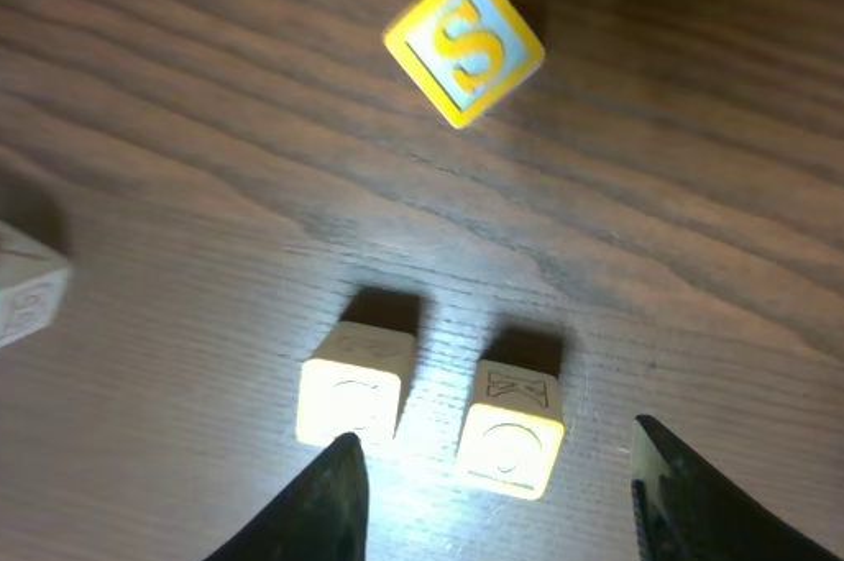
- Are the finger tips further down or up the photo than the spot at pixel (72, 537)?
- Up.
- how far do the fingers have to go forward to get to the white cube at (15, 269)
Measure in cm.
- 8.3 cm.
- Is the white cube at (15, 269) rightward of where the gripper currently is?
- Nope.
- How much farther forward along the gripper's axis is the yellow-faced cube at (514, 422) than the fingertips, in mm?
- 57 mm.
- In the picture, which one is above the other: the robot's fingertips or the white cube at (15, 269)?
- The white cube at (15, 269).
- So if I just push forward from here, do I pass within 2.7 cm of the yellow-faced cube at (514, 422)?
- Nope.
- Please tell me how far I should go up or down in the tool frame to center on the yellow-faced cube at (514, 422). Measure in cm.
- Down: 3.8 cm.
